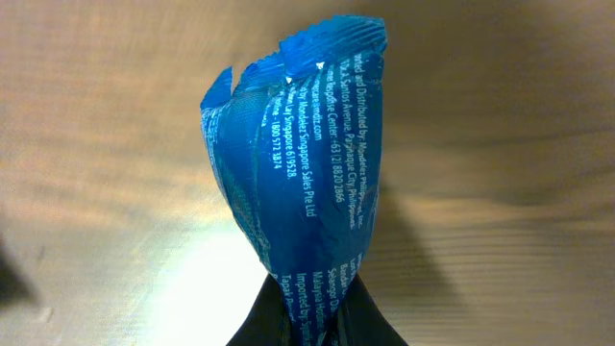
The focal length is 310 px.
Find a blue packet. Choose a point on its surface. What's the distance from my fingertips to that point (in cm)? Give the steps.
Where the fingertips would meet: at (304, 286), depth ≈ 9.5 cm
Blue packet: at (293, 125), depth ≈ 6.5 cm
Ahead = object depth - fingertip depth = 6.5 - 9.5 = -3.0 cm
Right of the fingertips ≈ -0.2 cm
Down from the fingertips ≈ -4.4 cm
Distance = √(ahead² + right² + down²) = √((-3.0)² + (-0.2)² + (-4.4)²) = 5.3 cm
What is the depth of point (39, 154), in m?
0.17
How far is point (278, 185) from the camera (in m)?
0.07
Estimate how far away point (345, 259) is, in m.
0.07
